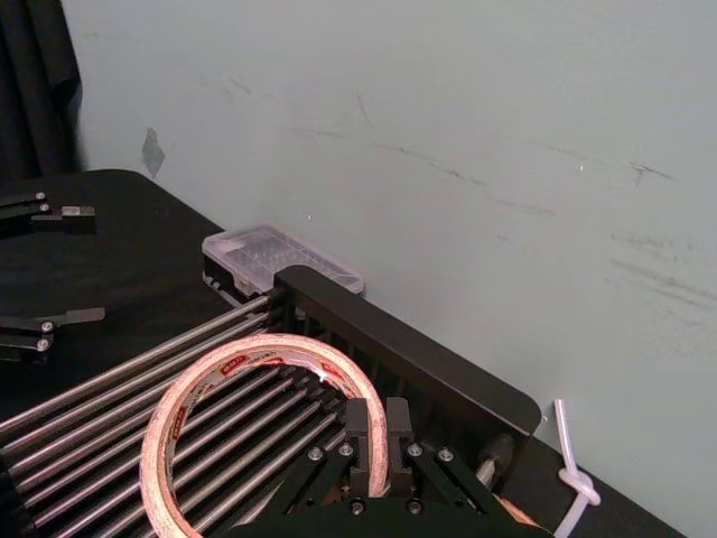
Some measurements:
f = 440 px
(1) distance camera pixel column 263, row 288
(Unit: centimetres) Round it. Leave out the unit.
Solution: 40
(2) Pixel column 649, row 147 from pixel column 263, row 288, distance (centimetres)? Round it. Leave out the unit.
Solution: 30
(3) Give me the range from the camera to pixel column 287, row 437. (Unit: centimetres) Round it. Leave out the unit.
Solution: 31
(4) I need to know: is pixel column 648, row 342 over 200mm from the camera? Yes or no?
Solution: yes
